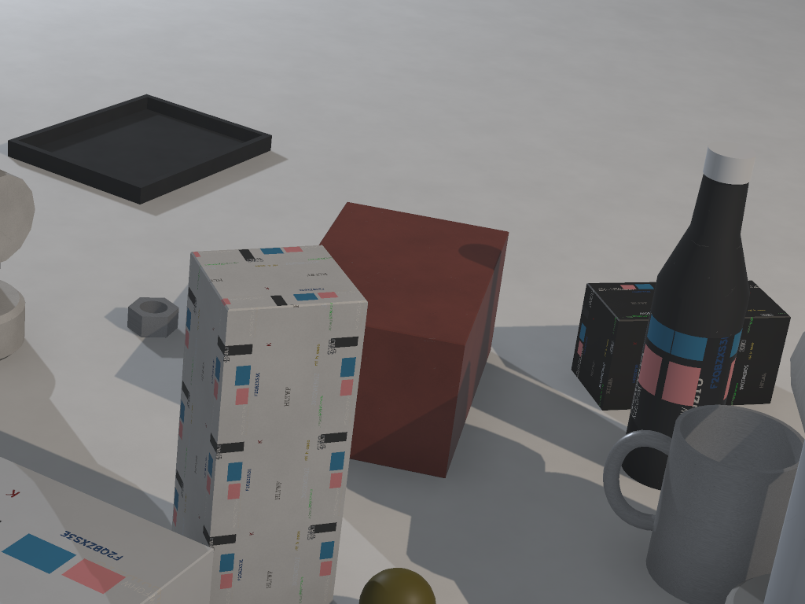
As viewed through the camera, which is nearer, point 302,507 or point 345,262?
point 302,507

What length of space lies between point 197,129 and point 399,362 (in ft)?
2.051

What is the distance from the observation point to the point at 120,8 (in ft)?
6.454

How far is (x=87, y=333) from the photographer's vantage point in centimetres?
121.5

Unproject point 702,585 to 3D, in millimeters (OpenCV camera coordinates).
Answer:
(177, 167, 985)

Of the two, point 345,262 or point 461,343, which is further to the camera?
point 345,262

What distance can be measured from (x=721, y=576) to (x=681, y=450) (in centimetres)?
7.9

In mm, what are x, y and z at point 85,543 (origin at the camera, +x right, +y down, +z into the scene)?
(-163, 124, 857)

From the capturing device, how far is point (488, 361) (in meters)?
1.250

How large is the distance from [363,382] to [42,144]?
1.924 feet

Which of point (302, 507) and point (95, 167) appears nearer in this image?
point (302, 507)

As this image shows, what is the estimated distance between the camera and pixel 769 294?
1425mm

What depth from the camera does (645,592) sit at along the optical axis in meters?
0.999

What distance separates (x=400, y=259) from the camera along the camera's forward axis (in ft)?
3.788

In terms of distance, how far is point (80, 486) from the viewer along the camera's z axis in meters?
1.032

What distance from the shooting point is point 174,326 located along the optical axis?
4.044ft

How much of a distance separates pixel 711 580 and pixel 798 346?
0.164 meters
